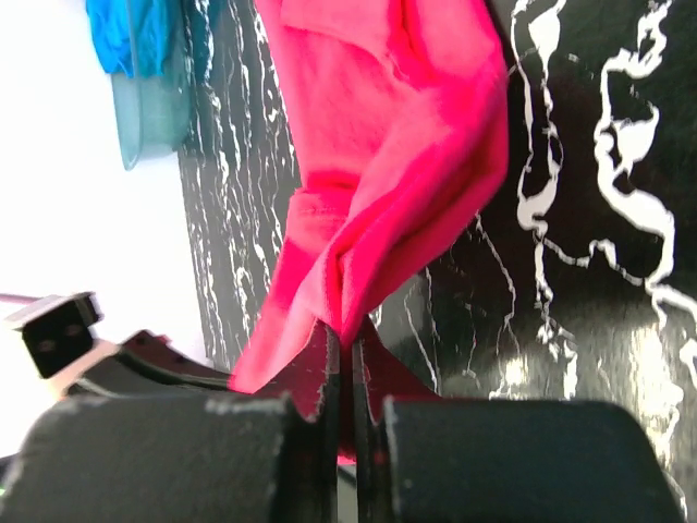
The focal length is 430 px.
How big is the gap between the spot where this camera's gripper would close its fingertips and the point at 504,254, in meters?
0.11

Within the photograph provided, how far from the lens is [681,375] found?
15.8 centimetres

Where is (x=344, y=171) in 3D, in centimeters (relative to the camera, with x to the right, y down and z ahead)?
(-0.5, -5.9, 26.8)

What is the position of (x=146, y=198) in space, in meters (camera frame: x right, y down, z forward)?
(-0.372, -0.121, 0.765)

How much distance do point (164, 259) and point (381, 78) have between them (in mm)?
647

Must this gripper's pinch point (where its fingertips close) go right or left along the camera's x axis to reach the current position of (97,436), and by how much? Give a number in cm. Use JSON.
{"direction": "left", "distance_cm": 1.8}

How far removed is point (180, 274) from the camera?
2.603 ft

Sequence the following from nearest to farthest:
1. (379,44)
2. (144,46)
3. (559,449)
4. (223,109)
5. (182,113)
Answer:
(559,449) → (379,44) → (223,109) → (182,113) → (144,46)

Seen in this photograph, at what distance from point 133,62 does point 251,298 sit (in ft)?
1.61

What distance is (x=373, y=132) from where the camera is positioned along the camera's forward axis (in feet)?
0.85

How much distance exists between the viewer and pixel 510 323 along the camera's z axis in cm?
21.8

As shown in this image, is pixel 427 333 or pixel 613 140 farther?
pixel 427 333

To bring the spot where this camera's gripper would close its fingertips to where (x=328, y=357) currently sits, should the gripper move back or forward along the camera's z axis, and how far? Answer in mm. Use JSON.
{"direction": "back", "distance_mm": 49}

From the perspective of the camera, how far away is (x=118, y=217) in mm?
738

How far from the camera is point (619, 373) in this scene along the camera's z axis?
17.6 centimetres

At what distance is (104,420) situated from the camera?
0.03 meters

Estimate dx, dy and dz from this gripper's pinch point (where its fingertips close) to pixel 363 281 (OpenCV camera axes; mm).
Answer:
(5, -15, -17)

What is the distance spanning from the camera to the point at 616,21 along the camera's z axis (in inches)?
6.27

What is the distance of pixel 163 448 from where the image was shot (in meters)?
0.03

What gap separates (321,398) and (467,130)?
0.14 m

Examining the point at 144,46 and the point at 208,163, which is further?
the point at 144,46

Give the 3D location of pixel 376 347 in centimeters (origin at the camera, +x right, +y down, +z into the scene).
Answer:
(0.6, 2.0, 10.8)

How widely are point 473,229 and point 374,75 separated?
0.11 metres

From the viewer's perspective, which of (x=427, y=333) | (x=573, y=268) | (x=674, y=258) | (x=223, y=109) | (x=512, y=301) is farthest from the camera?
(x=223, y=109)

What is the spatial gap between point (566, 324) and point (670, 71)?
105 millimetres

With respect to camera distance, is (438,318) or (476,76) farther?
(438,318)

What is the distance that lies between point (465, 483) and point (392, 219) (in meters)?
0.12
